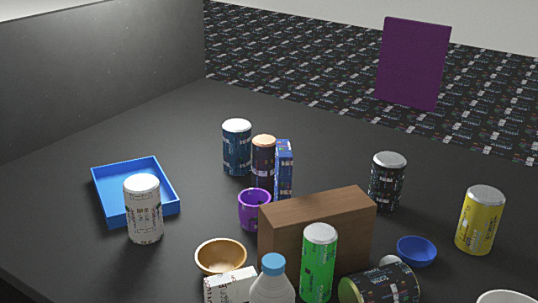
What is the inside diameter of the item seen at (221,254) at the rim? about 83mm
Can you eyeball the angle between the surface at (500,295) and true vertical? about 2 deg
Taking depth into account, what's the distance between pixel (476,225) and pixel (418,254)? about 116mm
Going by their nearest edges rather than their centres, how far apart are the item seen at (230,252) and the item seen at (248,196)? about 71mm
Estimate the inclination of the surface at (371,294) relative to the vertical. about 51 deg
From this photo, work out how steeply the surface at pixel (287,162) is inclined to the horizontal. about 90 deg
